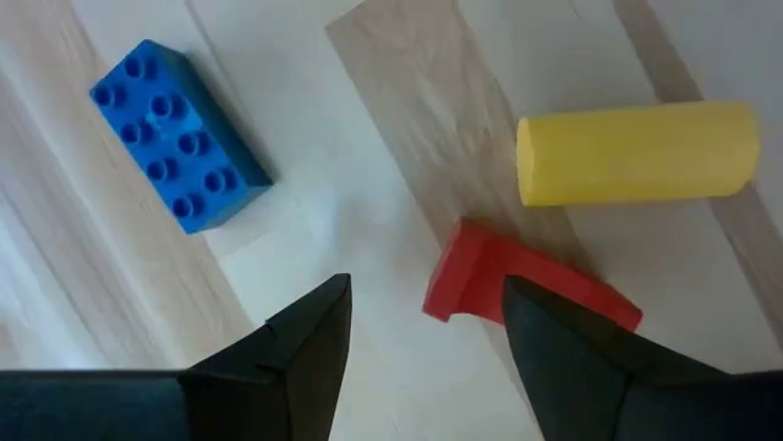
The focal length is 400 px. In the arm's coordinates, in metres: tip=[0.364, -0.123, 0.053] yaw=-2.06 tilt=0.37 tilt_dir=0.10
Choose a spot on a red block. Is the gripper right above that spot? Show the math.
Red block: pixel (487, 272)
Going straight down, the gripper lands at: (438, 281)
Offset right in the image ≈ 0.015 m
Offset up in the image ≈ 0.001 m
Image right, in the arm's axes = (cos(yaw), sin(yaw)) = (cos(-2.06), sin(-2.06)) = (-0.470, -0.883)
Image up, in the arm's axes = (-sin(yaw), cos(yaw)) = (0.883, -0.470)
Move = offset right · image right + offset up · image up = 0.015 · (-0.470, -0.883) + 0.001 · (0.883, -0.470) = (-0.006, -0.014) m
Target = tip + move = (0.364, -0.123) + (-0.006, -0.014) = (0.358, -0.137) m
Distance to move = √((-0.006)² + (-0.014)²) = 0.015 m
Lined up (within 0.02 m)? 0.015 < 0.02, so yes
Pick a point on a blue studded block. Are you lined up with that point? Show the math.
Blue studded block: pixel (180, 135)
Going straight down, the gripper lands at: (438, 281)
Offset right in the image ≈ -0.089 m
Offset up in the image ≈ 0.049 m
Image right, in the arm's axes = (cos(yaw), sin(yaw)) = (cos(-2.06), sin(-2.06)) = (-0.470, -0.883)
Image up, in the arm's axes = (-sin(yaw), cos(yaw)) = (0.883, -0.470)
Move = offset right · image right + offset up · image up = -0.089 · (-0.470, -0.883) + 0.049 · (0.883, -0.470) = (0.085, 0.056) m
Target = tip + move = (0.364, -0.123) + (0.085, 0.056) = (0.449, -0.067) m
Distance to move = √(0.085² + 0.056²) = 0.102 m
Lined up (within 0.02 m)? 0.102 ≥ 0.02, so no
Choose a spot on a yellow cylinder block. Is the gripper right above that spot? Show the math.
Yellow cylinder block: pixel (634, 152)
Going straight down, the gripper lands at: (438, 281)
Offset right in the image ≈ 0.055 m
Offset up in the image ≈ 0.039 m
Image right, in the arm's axes = (cos(yaw), sin(yaw)) = (cos(-2.06), sin(-2.06)) = (-0.470, -0.883)
Image up, in the arm's axes = (-sin(yaw), cos(yaw)) = (0.883, -0.470)
Move = offset right · image right + offset up · image up = 0.055 · (-0.470, -0.883) + 0.039 · (0.883, -0.470) = (0.009, -0.067) m
Target = tip + move = (0.364, -0.123) + (0.009, -0.067) = (0.373, -0.190) m
Distance to move = √(0.009² + (-0.067)²) = 0.068 m
Lined up (within 0.02 m)? 0.068 ≥ 0.02, so no
